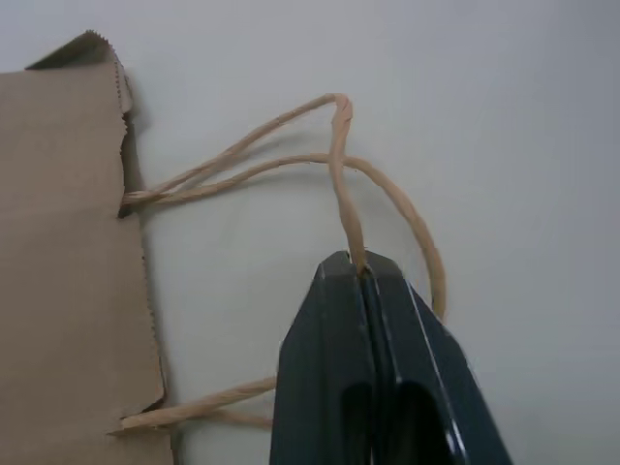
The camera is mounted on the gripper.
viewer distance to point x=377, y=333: 6 centimeters.
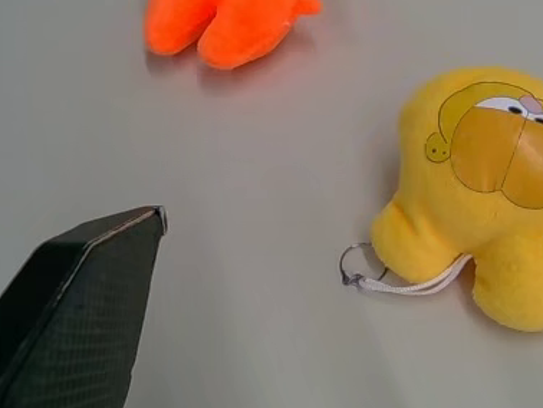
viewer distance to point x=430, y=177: 20 centimeters.
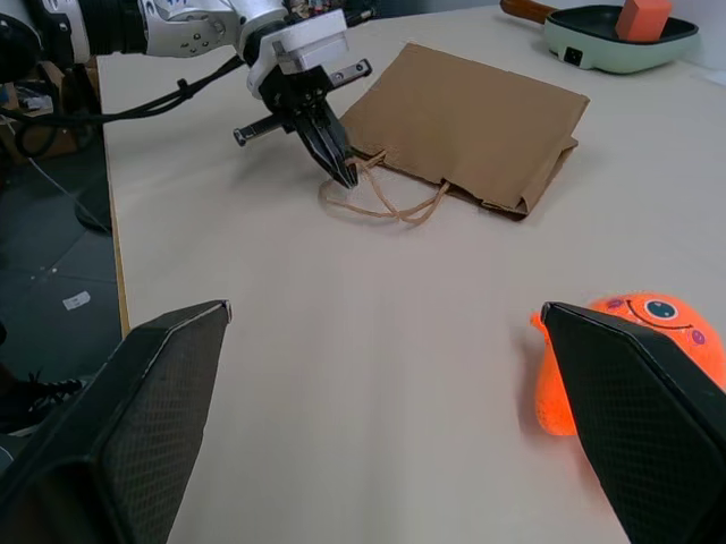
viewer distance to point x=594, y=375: 8 centimeters.
